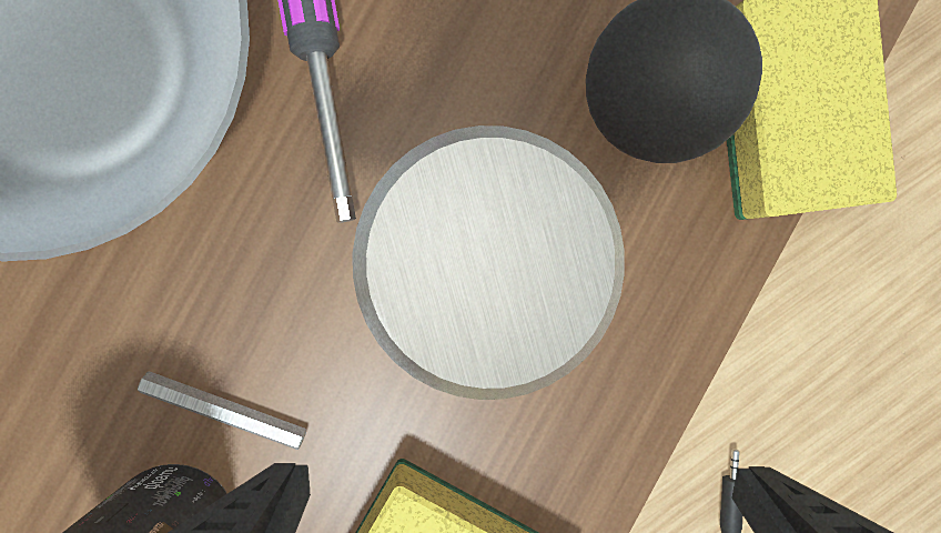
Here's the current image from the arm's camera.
**Question:** What horizontal-and-vertical displacement aligns the gripper with the sponge at (813, 111)? Don't use digits.
**Answer:** Five inches to the right; two inches up

**Question:** The screwdriver at (314, 47): does the gripper go up or down in its camera picture to point straight at it?
**Answer:** Up

**Question:** How much lateral travel brings the tool tip in line with the plug? Don't use digits.
**Answer:** Four inches to the right

**Question:** the point at (679, 529) less than 13 inches from the end effector fingertips
Return a boolean.
**Answer:** True

**Question:** side-to-side offset of the driver bit at (222, 410) from fingertips
Don't use digits.
**Answer:** Four inches to the left

**Question:** Horizontal and vertical move so the jaws point at the ball? Don't use digits.
**Answer:** Two inches to the right; three inches up

